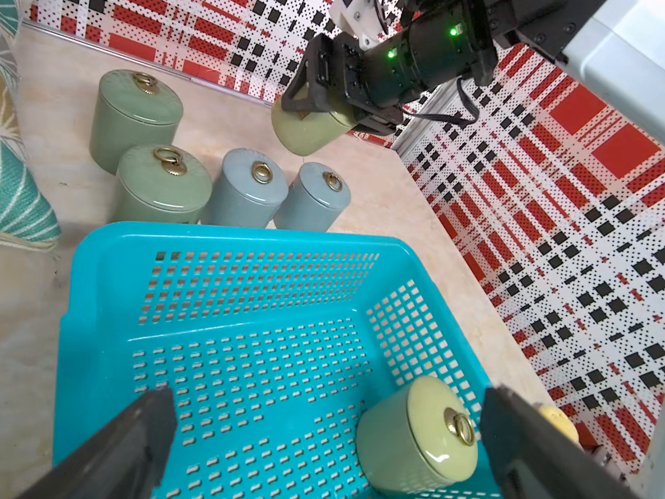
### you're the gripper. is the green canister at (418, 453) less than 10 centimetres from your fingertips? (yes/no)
No

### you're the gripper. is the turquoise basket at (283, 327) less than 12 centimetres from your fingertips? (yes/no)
No

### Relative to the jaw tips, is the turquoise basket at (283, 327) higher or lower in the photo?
Higher

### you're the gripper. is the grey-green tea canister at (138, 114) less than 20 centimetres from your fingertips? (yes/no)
No

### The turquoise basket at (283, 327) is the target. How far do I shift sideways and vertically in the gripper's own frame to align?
Left by 4.8 centimetres / down by 18.8 centimetres

